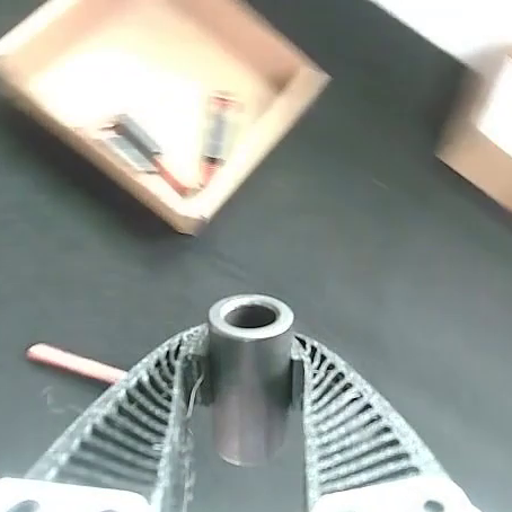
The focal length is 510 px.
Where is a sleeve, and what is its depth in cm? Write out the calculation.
Location: (250, 395)
Edge pixels: (247, 466), (254, 295)
Size in the image = √((254 − 247)² + (466 − 295)²) = 171 px
Real size ≈ 4.4 cm
Depth = focal length × real size ÷ size in the image = 510 × 4.4 ÷ 171 = 13.1 cm
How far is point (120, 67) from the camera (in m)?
0.388
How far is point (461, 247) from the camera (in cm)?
44.4
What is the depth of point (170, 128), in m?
0.386
